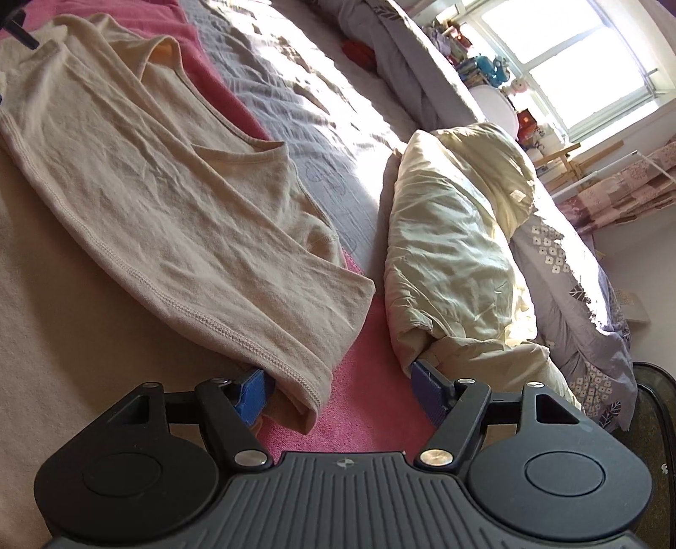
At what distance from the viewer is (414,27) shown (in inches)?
24.06

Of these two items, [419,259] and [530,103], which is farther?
[530,103]

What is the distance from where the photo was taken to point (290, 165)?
263 millimetres

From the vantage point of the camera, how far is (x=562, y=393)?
0.341 metres

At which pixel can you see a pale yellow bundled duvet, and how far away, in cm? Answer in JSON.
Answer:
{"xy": [460, 253], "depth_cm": 33.6}

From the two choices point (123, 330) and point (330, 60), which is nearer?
point (123, 330)

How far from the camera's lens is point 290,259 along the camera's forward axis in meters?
0.228

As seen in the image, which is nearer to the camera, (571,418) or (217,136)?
(571,418)

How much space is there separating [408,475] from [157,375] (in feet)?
0.440

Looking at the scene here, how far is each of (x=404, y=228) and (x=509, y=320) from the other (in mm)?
186

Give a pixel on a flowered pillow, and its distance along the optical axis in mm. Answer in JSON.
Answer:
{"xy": [566, 262], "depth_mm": 669}

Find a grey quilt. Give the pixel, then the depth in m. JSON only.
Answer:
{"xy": [330, 97], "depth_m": 0.427}

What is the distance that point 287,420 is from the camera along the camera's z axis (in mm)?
161

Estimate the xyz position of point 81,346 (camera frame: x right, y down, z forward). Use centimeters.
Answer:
(-12.6, 2.6, 11.1)

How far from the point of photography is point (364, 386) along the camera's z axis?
0.250 metres

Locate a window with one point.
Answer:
(562, 55)

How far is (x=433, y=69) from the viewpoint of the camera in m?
0.615

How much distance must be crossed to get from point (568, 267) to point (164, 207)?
852mm

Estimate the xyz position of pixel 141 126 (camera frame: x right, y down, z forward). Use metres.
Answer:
(-0.141, -0.116, 0.164)

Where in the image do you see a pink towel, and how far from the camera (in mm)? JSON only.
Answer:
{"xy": [363, 380], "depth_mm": 252}

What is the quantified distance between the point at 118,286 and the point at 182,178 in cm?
8.9

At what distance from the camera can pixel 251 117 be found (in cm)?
25.8
